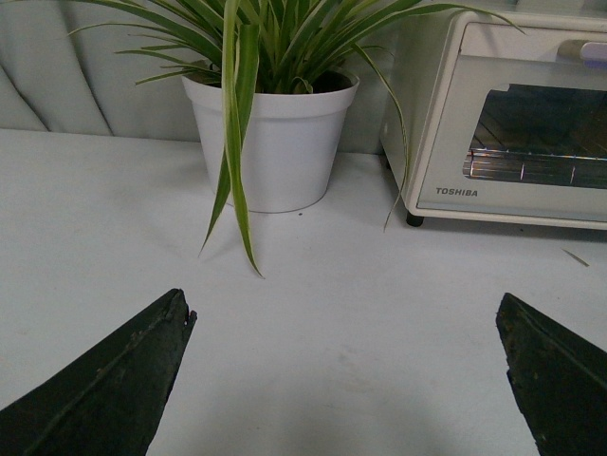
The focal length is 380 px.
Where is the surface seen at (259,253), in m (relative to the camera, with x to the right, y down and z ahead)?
(-0.040, 0.018, 0.348)

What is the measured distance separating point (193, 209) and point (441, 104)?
26.2cm

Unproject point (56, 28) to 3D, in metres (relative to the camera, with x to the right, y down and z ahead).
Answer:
(-0.303, -0.251, 0.461)

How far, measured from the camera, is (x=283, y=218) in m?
0.401

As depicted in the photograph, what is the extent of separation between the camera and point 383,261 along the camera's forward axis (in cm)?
35.0

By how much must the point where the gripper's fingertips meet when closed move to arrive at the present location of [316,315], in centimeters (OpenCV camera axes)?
(0.0, 4.4, 18.7)

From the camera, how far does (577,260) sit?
1.216 feet

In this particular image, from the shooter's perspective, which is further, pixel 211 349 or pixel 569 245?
pixel 569 245

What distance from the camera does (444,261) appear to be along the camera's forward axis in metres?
0.356

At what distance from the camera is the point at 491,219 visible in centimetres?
36.8

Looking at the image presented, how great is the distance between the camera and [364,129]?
522 mm

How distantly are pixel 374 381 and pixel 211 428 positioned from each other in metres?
0.104

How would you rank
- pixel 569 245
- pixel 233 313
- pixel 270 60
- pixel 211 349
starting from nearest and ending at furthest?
pixel 211 349
pixel 233 313
pixel 270 60
pixel 569 245

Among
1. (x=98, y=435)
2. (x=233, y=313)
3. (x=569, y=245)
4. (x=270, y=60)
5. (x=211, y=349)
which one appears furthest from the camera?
(x=569, y=245)

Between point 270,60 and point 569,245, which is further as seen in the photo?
point 569,245

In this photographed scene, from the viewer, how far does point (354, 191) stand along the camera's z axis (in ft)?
1.522

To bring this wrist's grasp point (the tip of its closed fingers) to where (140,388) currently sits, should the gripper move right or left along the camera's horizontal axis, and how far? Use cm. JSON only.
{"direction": "left", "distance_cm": 4.3}

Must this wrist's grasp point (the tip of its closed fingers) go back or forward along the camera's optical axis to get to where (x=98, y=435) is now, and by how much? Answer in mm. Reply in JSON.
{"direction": "back", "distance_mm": 37}

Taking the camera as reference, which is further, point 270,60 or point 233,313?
point 270,60

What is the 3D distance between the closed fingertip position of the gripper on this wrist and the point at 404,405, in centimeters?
16.5

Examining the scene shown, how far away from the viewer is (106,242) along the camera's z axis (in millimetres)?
346

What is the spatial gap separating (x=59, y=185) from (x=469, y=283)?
1.463 feet

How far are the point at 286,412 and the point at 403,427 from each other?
0.226ft

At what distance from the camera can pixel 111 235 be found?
0.356 m

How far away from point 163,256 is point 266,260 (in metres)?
0.091

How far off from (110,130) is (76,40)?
0.397ft

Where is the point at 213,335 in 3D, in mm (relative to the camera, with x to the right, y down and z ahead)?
(-63, 72, 265)
